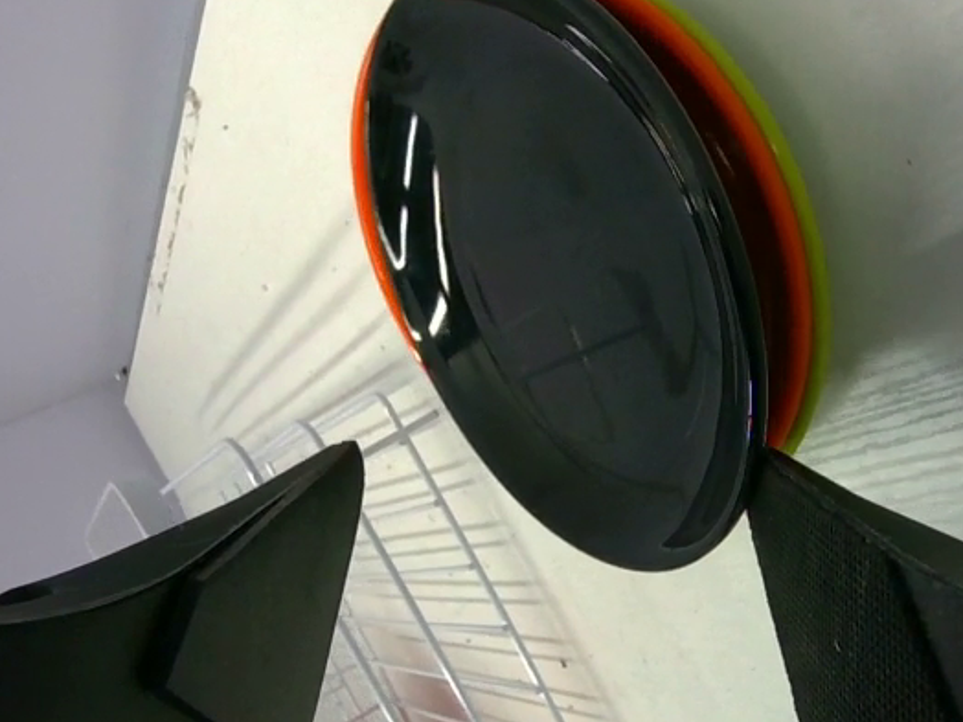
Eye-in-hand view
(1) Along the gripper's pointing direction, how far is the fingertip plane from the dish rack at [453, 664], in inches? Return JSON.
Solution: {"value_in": 1.7}
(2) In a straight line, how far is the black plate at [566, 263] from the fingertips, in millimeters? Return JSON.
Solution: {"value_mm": 47}
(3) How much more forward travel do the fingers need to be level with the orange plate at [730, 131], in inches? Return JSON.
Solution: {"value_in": 1.3}
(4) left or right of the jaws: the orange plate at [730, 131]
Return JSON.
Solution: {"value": "right"}
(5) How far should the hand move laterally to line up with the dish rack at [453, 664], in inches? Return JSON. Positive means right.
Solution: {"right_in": -2.3}
